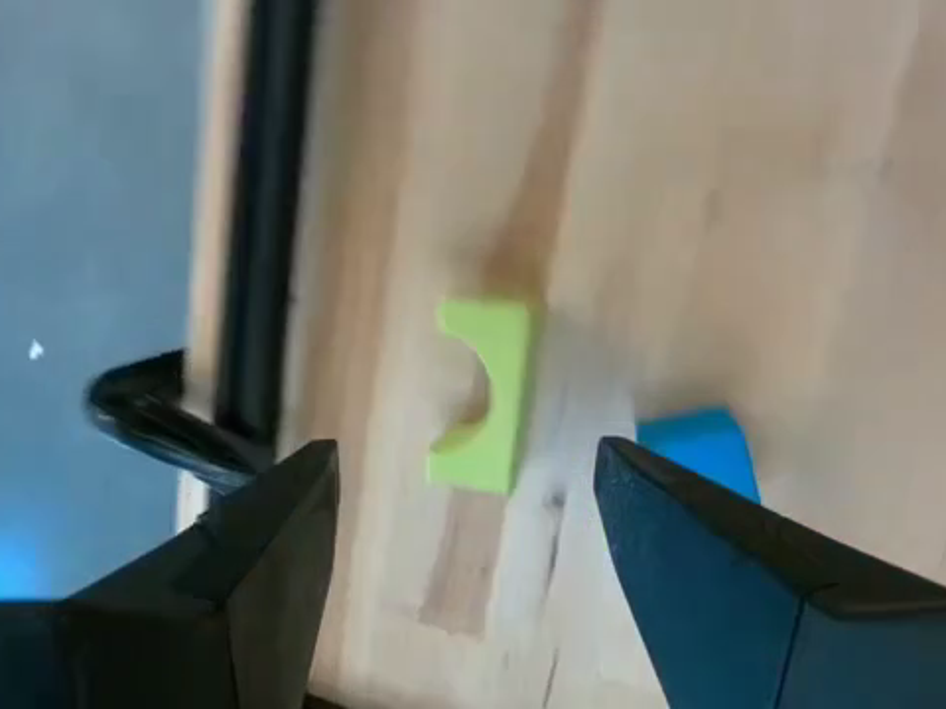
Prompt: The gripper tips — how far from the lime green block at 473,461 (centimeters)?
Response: 9.6

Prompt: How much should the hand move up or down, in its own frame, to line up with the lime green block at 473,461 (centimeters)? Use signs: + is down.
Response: 4.5

